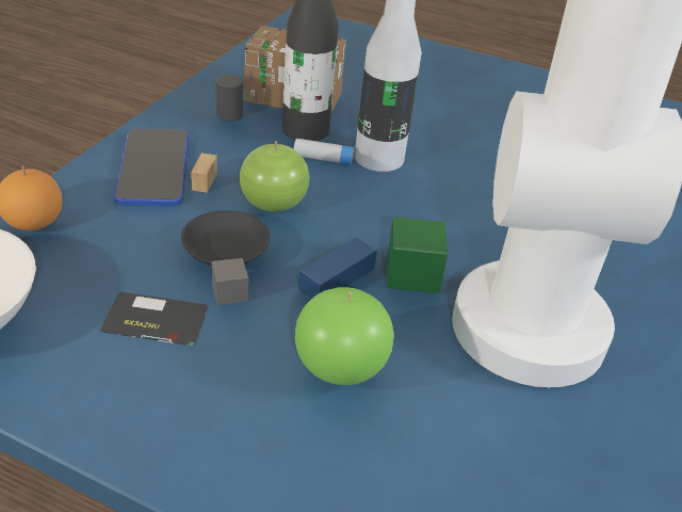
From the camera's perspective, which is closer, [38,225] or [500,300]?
[500,300]

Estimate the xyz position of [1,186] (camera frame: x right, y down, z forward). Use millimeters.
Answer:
(-334, -69, 761)

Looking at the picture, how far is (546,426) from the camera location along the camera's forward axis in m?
0.654

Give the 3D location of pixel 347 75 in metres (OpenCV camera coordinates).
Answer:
(0.010, -0.256, 1.125)

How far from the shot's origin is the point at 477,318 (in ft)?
2.285

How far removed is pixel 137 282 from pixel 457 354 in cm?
30.6

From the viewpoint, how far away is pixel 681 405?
27.00 inches

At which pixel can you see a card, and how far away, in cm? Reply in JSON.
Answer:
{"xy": [155, 318], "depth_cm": 70.8}

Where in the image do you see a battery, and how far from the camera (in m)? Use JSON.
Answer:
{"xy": [324, 152], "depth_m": 0.928}

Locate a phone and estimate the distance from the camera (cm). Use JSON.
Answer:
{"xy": [152, 168], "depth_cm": 88.5}

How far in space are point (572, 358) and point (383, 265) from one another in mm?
212

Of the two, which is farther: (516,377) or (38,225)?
(38,225)

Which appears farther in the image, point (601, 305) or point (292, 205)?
point (292, 205)

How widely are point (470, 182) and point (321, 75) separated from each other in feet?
0.703

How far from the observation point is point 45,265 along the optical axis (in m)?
0.752

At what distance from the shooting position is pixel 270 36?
3.333 ft

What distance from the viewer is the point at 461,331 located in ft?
2.321

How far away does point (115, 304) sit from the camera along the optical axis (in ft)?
2.354

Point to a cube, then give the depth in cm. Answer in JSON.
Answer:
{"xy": [417, 255], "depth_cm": 74.2}

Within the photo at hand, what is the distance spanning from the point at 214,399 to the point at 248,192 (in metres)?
0.256

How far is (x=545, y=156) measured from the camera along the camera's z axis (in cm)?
57.6
